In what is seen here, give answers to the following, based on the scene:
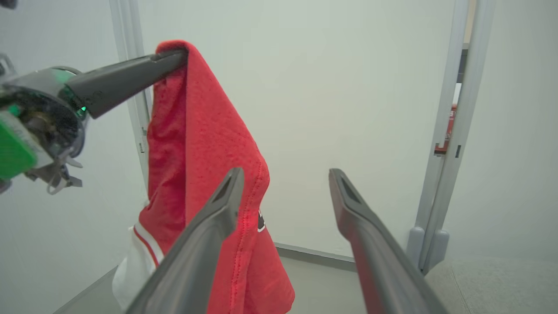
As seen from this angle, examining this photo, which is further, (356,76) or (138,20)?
(138,20)

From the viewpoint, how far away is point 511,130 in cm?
50.9

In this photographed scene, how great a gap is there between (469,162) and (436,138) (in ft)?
0.350

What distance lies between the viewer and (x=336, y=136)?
645mm

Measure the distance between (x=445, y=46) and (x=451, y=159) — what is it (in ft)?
0.955

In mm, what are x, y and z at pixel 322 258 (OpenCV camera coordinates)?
(170, 400, 840)

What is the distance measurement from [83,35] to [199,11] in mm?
335

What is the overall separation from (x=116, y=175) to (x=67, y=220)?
0.174m

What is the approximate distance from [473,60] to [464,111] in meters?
0.122

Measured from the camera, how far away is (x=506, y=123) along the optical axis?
0.509 meters

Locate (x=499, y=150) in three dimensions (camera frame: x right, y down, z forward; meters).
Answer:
(0.569, -0.018, 0.529)

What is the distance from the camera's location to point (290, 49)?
0.615m

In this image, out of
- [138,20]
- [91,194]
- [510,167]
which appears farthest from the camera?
[138,20]

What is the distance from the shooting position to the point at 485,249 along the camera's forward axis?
600 mm

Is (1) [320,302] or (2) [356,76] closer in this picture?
(2) [356,76]

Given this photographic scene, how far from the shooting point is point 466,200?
58.4 centimetres

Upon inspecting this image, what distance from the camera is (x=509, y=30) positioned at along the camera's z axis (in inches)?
17.87

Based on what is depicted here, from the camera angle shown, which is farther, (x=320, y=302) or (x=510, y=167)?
(x=320, y=302)

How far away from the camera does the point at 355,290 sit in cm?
69.8

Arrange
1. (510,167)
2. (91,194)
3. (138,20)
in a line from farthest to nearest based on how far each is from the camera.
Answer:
1. (138,20)
2. (91,194)
3. (510,167)

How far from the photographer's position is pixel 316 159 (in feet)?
2.241

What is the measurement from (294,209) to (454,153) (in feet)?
1.640

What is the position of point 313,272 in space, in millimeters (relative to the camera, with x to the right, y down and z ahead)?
(126, 422, 777)
